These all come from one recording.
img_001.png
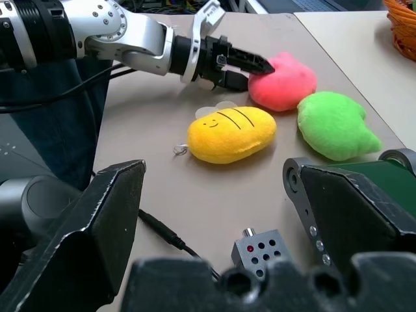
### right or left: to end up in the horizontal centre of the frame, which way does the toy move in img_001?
left

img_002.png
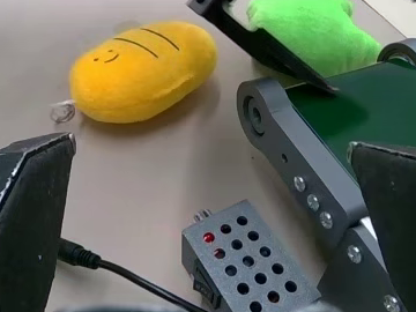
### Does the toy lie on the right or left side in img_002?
left

